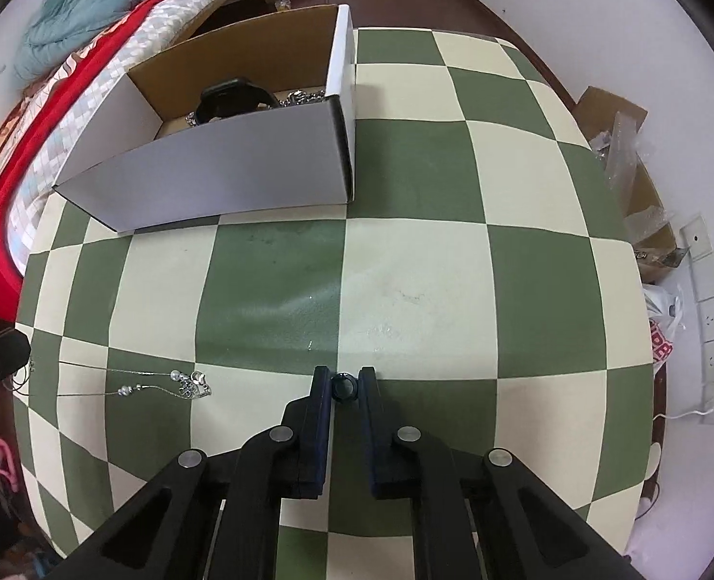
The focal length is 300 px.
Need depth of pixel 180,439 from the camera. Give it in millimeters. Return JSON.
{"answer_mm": 124}

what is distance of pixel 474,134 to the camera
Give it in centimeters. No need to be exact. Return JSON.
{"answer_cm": 17}

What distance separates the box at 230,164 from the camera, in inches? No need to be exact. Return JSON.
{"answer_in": 5}

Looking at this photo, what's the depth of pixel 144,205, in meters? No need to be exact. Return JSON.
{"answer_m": 0.14}

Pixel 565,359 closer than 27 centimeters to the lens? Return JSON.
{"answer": true}

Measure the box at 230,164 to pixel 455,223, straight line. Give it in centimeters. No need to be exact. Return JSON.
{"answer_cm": 11}

